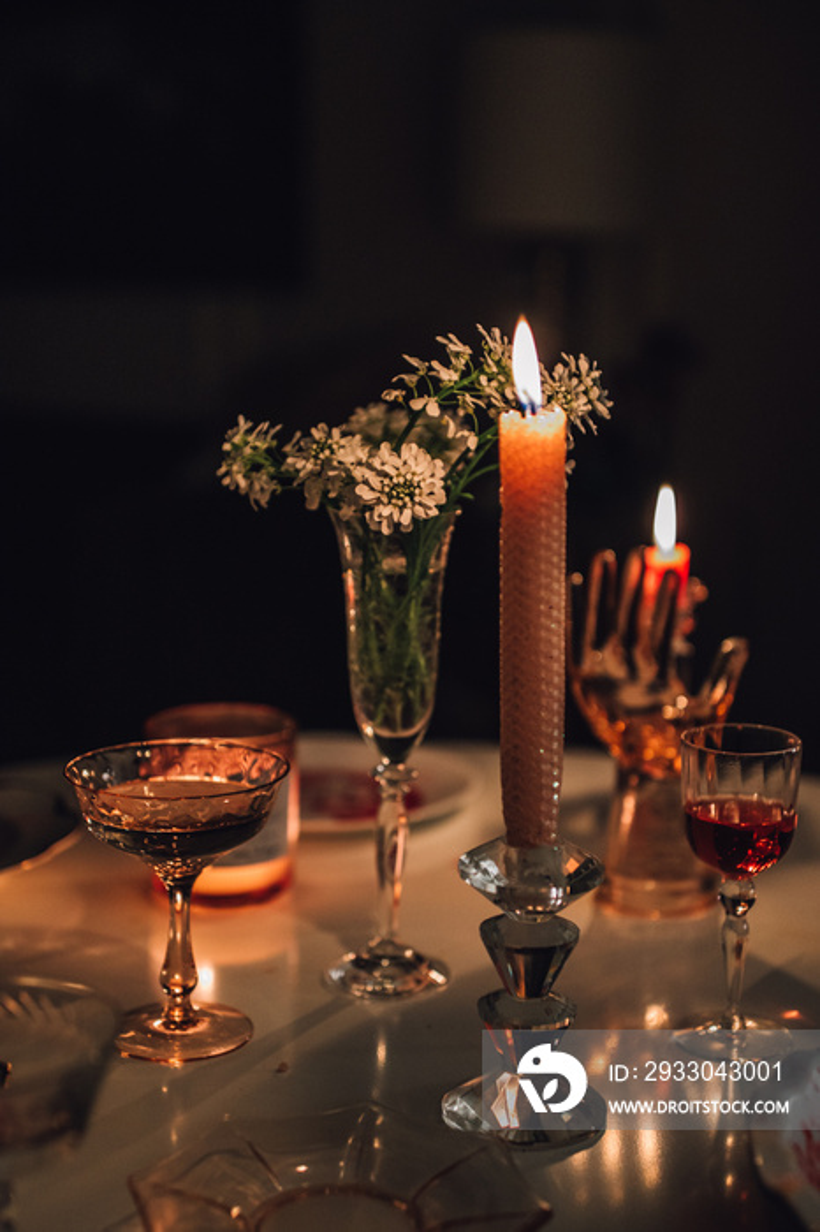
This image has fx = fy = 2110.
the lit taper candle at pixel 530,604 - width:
2cm
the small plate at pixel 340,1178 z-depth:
69cm
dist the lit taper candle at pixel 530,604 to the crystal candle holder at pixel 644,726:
24cm
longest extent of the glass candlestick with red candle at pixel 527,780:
28cm
